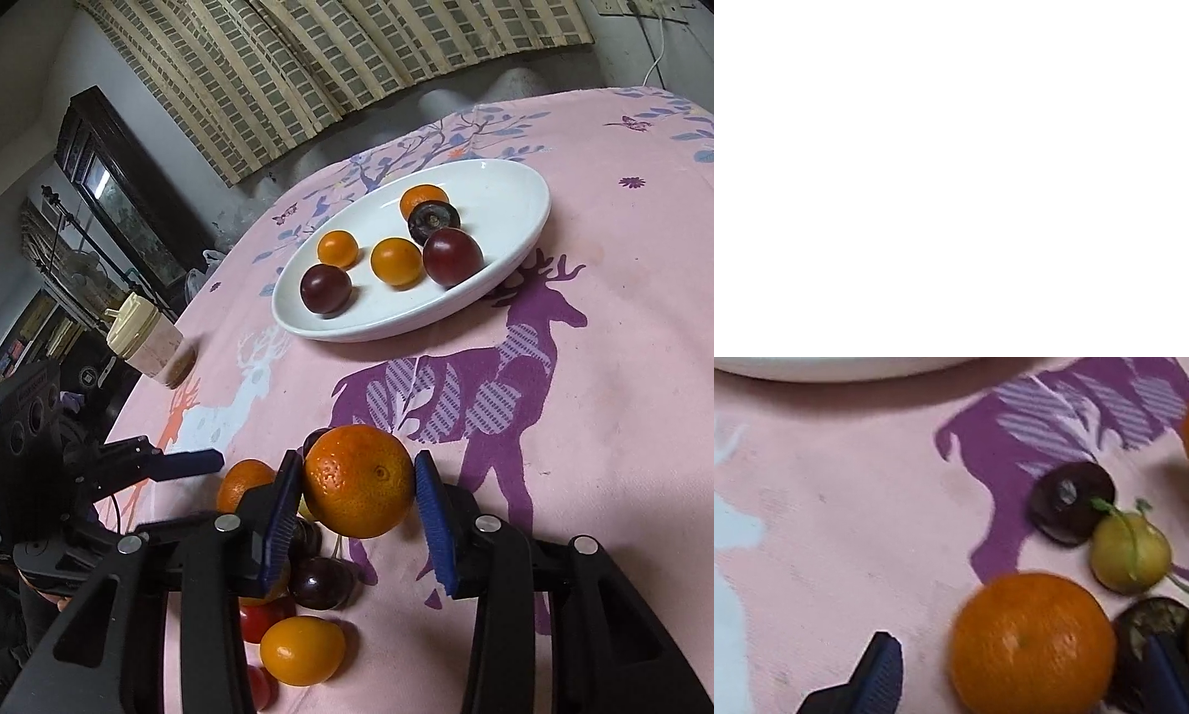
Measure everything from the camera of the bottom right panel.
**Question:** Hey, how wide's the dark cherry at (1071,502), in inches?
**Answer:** It measures about 1.0 inches.

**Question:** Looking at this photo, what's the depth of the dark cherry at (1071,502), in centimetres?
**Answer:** It's about 16.4 centimetres away.

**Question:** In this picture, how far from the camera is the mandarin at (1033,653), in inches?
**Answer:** Close to 4.8 inches.

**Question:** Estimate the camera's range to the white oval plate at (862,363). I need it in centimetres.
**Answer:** The white oval plate at (862,363) sits about 17.1 centimetres away.

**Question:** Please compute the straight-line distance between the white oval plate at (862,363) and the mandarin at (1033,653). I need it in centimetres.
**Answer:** I'd say 11.6 centimetres.

